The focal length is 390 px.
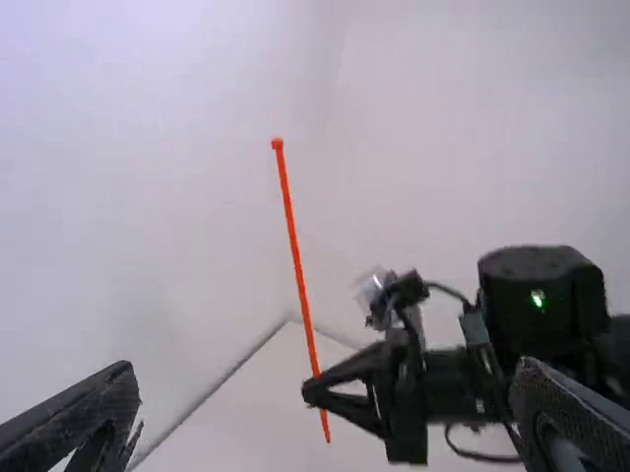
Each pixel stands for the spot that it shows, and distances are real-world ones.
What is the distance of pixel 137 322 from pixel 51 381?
12.6cm

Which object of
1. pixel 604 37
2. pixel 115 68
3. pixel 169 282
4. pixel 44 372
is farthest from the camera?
pixel 604 37

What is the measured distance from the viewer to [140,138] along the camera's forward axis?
1.500ft

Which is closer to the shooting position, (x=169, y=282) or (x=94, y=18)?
(x=94, y=18)

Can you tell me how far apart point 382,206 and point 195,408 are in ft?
2.01

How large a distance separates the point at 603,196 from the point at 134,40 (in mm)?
847

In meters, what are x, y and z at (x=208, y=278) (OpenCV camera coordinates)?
(-0.207, 0.070, 0.689)

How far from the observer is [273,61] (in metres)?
0.65

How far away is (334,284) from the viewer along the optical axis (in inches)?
41.61

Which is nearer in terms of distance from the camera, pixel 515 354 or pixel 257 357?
pixel 515 354

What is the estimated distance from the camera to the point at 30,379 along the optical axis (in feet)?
1.40

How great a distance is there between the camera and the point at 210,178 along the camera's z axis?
60.3cm

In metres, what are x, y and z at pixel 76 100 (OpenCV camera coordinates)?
(-0.243, -0.137, 0.374)

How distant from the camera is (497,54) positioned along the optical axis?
762mm

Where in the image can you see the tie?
[301, 295]

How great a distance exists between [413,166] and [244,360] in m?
0.62

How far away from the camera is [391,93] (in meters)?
0.86

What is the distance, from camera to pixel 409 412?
10.30 inches
